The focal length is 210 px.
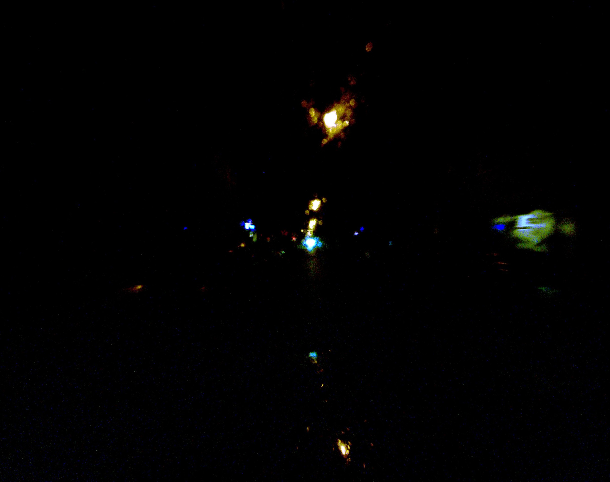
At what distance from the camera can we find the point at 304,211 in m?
42.0

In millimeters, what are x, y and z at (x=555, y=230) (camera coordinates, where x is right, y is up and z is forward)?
(9439, 493, 8121)

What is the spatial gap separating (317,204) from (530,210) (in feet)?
105

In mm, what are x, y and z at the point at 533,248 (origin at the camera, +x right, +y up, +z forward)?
(9433, -193, 8889)

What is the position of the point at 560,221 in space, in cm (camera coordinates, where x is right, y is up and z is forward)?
(995, 87, 839)

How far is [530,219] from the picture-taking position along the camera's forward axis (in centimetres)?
1085

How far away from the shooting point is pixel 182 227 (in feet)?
31.6

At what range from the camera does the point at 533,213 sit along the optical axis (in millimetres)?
8991

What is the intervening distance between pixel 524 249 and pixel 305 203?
3644 centimetres

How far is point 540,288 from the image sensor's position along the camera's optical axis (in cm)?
431

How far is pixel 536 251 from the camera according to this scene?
8.77 metres

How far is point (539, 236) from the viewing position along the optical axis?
8.69 meters

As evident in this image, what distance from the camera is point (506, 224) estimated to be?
10173mm

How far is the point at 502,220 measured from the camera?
428 inches
